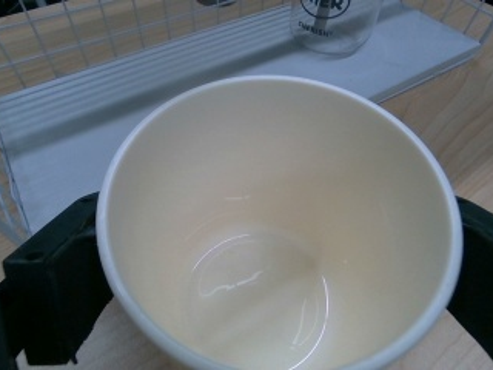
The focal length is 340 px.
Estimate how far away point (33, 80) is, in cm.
29.0
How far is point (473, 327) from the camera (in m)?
0.073
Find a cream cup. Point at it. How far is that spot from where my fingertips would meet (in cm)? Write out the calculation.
Where the fingertips would meet: pixel (261, 207), depth ≈ 11.4 cm
Cream cup: pixel (276, 224), depth ≈ 14.0 cm
Forward = object depth - fingertip depth = 14.0 - 11.4 = 2.6 cm
Right of the fingertips ≈ 0.9 cm
Down from the fingertips ≈ 0.9 cm
Distance = sqrt(forward^2 + right^2 + down^2) = sqrt(2.6^2 + 0.9^2 + 0.9^2) = 2.9 cm
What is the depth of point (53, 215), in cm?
19.6
